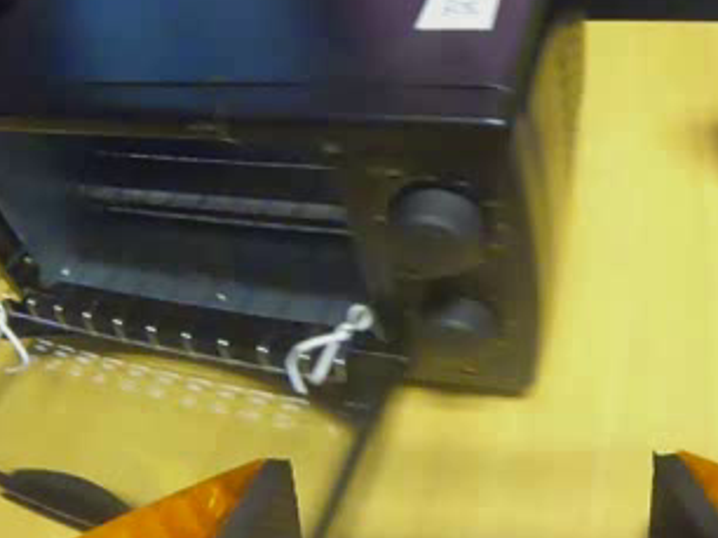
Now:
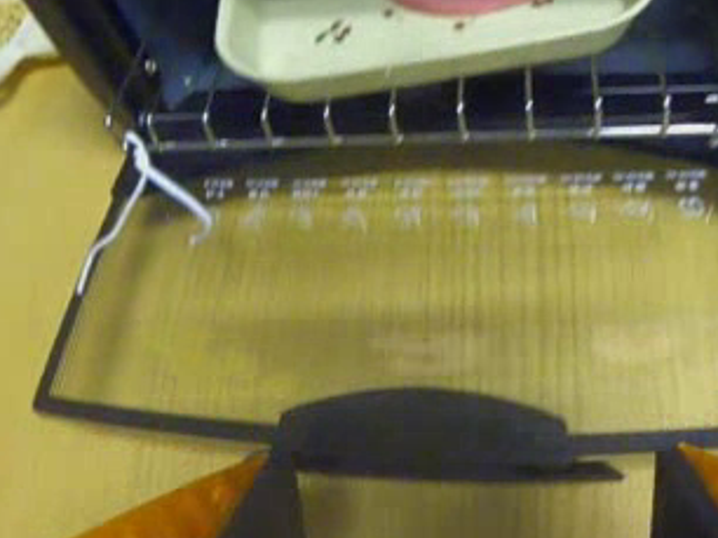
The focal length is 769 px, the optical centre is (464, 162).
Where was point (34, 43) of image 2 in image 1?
out of view
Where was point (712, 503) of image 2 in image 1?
on the gripper
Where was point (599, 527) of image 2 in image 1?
out of view
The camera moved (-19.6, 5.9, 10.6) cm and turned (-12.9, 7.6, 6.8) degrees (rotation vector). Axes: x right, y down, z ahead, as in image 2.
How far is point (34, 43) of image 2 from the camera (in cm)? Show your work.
Same point in image 1: out of view, so can't triangulate
Depth by eye ≈ 38.2 cm
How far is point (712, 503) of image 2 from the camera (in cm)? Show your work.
Same point in image 1: it moves with the camera, so can't triangulate
Depth by eye ≈ 12.1 cm
